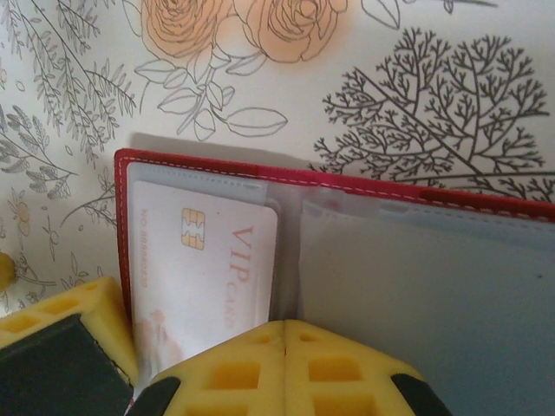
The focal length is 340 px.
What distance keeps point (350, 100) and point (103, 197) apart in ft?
0.35

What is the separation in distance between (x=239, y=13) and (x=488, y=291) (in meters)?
0.10

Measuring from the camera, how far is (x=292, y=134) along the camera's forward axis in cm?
9.2

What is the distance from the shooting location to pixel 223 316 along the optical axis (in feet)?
0.34

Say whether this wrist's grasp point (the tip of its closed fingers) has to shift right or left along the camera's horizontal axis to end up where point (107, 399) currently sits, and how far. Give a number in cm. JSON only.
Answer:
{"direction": "left", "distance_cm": 5.5}

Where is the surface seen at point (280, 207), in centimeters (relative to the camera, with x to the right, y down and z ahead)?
(0.0, 0.0, 9.4)

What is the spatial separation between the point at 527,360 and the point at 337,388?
4.4 cm

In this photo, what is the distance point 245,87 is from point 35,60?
0.12 metres

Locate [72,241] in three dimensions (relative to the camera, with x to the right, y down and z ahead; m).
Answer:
(-0.094, 0.015, 0.152)

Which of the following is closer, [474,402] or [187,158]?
[474,402]

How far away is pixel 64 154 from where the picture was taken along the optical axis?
0.15m

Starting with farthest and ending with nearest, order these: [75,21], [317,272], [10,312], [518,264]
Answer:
[10,312] > [75,21] > [317,272] > [518,264]

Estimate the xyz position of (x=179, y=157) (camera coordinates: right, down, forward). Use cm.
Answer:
(-3.3, -1.7, 11.1)

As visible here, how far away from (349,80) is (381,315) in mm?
59

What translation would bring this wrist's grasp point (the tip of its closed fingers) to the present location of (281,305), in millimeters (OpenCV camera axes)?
(-1, -7, 5)

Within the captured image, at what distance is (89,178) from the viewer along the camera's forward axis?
0.14 metres

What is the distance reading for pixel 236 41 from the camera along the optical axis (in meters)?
0.10

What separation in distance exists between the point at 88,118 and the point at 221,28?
7.2cm

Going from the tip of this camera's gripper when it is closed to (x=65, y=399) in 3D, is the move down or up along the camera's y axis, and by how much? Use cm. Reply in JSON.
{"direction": "down", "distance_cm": 1.8}

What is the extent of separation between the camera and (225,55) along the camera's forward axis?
10.0 cm

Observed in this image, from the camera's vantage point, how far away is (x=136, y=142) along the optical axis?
0.12 metres

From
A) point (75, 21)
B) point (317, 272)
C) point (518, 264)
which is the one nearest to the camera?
point (518, 264)

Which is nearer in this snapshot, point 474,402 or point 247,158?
point 474,402

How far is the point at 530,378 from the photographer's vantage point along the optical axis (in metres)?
0.07

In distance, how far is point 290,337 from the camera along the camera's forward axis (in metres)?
0.08

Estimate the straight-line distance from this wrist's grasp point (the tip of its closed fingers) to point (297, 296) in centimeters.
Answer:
1.1
